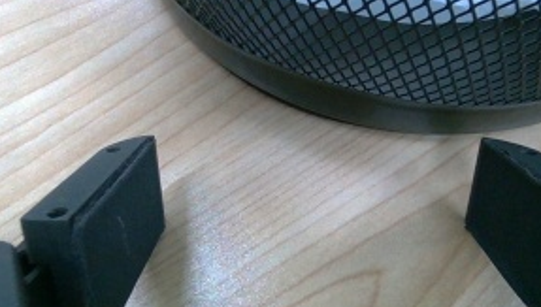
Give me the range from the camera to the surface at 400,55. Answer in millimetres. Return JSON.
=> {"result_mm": 128}
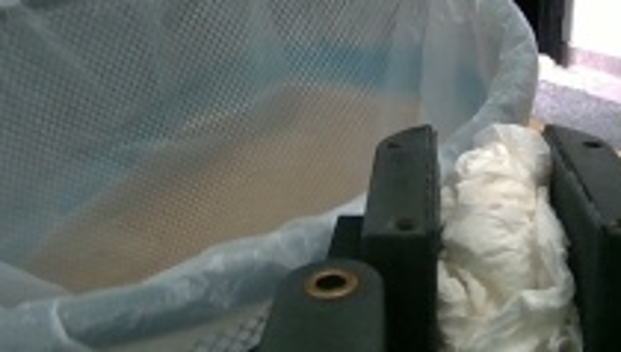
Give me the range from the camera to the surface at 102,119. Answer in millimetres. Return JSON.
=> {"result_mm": 327}
